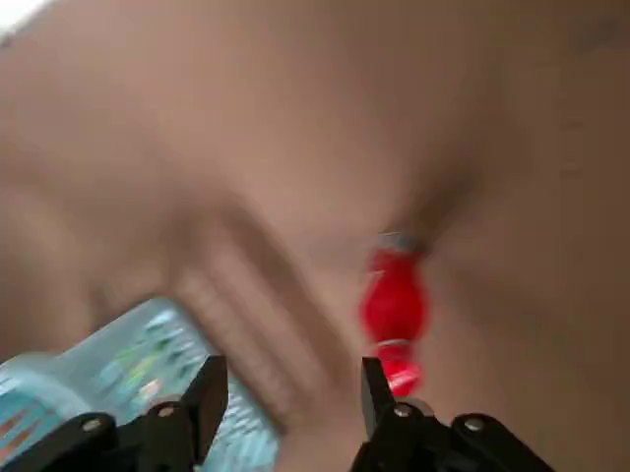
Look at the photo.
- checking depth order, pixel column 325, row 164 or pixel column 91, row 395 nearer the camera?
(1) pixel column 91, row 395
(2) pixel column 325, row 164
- (1) pixel column 91, row 395
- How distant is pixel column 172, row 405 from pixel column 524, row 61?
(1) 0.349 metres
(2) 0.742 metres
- (1) 0.349 metres
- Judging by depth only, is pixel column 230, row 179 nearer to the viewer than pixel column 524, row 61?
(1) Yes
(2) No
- (2) No
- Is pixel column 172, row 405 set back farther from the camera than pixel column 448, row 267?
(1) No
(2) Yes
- (1) No
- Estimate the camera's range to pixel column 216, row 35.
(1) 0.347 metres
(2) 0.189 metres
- (1) 0.347 metres
